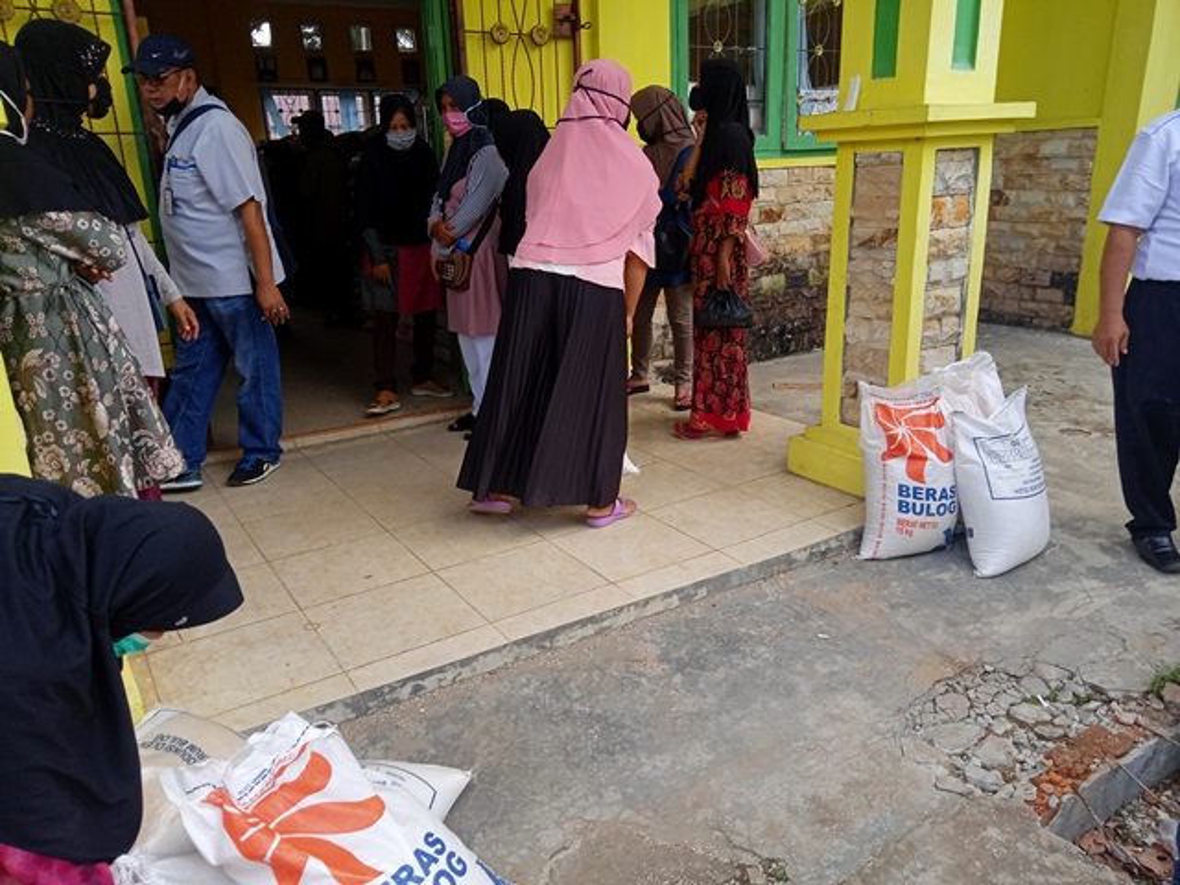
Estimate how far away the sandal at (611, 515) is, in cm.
311.4
